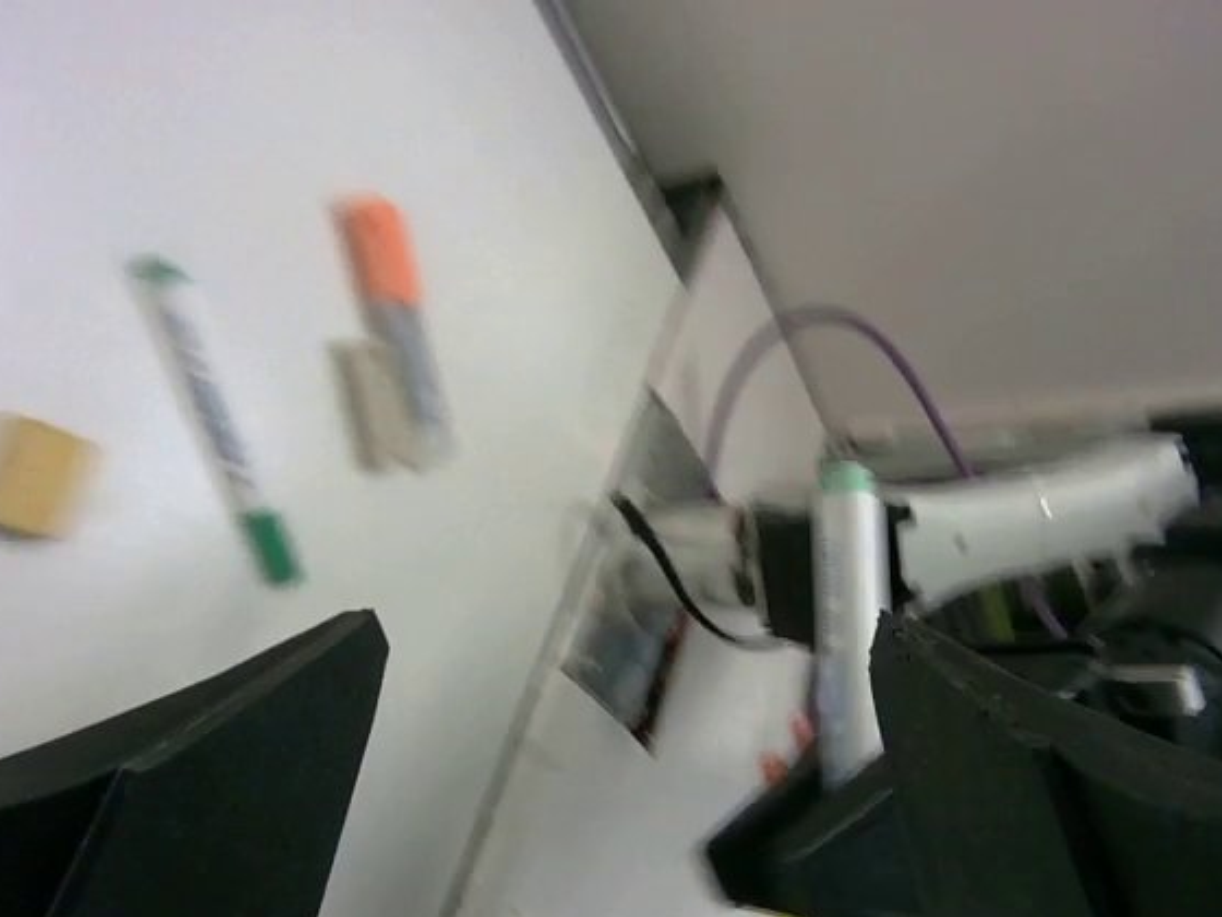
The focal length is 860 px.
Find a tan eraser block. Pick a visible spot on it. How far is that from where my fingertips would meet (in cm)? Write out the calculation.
Where the fingertips would meet: at (617, 631), depth ≈ 14.9 cm
Tan eraser block: at (29, 470), depth ≈ 24.8 cm
Forward = object depth - fingertip depth = 24.8 - 14.9 = 9.9 cm
Right of the fingertips ≈ -17.7 cm
Down from the fingertips ≈ -3.5 cm
Total distance = sqrt(forward^2 + right^2 + down^2) = sqrt(9.9^2 + (-17.7)^2 + (-3.5)^2) = 20.6 cm
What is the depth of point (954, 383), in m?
0.776
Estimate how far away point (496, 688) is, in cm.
43.5
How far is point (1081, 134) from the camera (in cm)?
56.7
